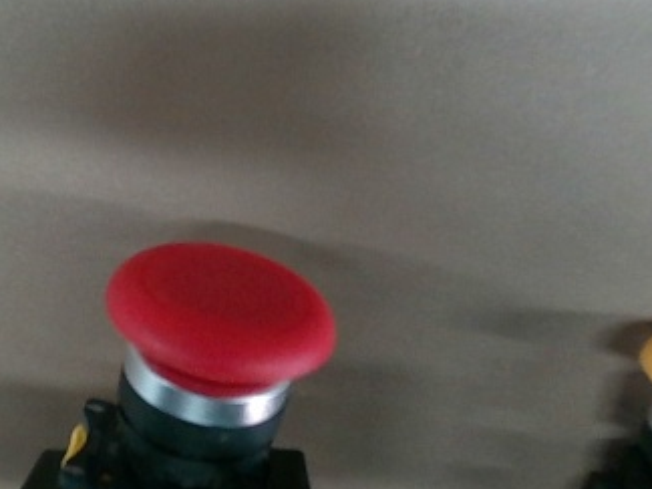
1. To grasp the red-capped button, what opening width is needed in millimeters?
36
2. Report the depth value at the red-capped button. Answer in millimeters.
123
